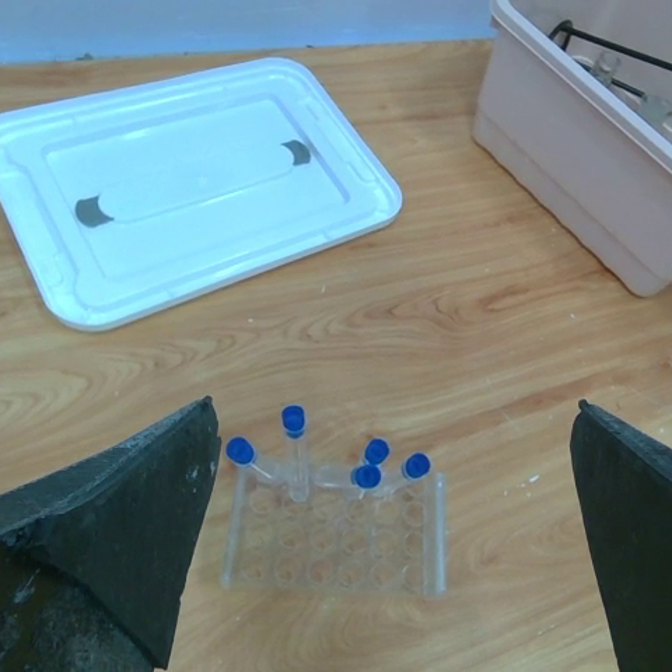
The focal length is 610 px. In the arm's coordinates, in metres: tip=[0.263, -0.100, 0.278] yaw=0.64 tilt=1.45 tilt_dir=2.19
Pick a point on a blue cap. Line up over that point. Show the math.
Blue cap: pixel (293, 413)
Going straight down, the gripper lands at: (306, 594)
Gap right in the image: about -0.022 m
Gap up in the image: about 0.081 m
Image right, in the arm's axes = (cos(yaw), sin(yaw)) = (cos(0.64), sin(0.64)) = (0.802, 0.597)
Image up, in the arm's axes = (-sin(yaw), cos(yaw)) = (-0.597, 0.802)
Move = gap right * image right + gap up * image up = -0.022 * (0.802, 0.597) + 0.081 * (-0.597, 0.802) = (-0.066, 0.052) m
Target = tip + move = (0.263, -0.100) + (-0.066, 0.052) = (0.197, -0.048) m
Length of the move = sqrt((-0.066)^2 + 0.052^2) = 0.084 m
Lined up to begin with (within 0.02 m)? 0.084 >= 0.02, so no
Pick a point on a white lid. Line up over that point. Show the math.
White lid: pixel (178, 182)
Going straight down, the gripper lands at: (306, 594)
Gap right in the image: about -0.136 m
Gap up in the image: about 0.313 m
Image right, in the arm's axes = (cos(yaw), sin(yaw)) = (cos(0.64), sin(0.64)) = (0.802, 0.597)
Image up, in the arm's axes = (-sin(yaw), cos(yaw)) = (-0.597, 0.802)
Move = gap right * image right + gap up * image up = -0.136 * (0.802, 0.597) + 0.313 * (-0.597, 0.802) = (-0.296, 0.170) m
Target = tip + move = (0.263, -0.100) + (-0.296, 0.170) = (-0.033, 0.070) m
Length of the move = sqrt((-0.296)^2 + 0.170^2) = 0.341 m
Lined up to begin with (within 0.02 m)? 0.341 >= 0.02, so no
